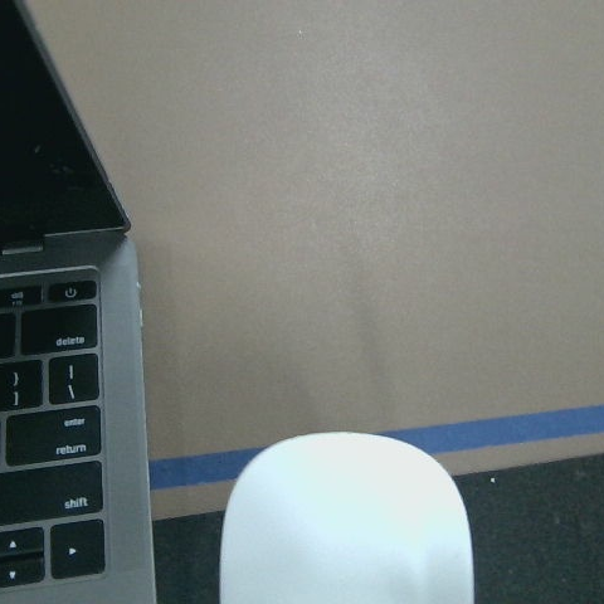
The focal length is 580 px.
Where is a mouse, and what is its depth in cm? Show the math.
Pixel: (340, 516)
Edge pixels: (224, 517), (466, 517)
Apparent span = 466 - 224 = 242 px
Physical span ≈ 6.2 cm
Distance from the camera = focal length · physical span / apparent span = 580 · 6.2 / 242 = 14.9 cm
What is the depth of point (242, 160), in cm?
24.3
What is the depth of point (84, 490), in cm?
19.6
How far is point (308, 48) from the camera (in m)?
0.26
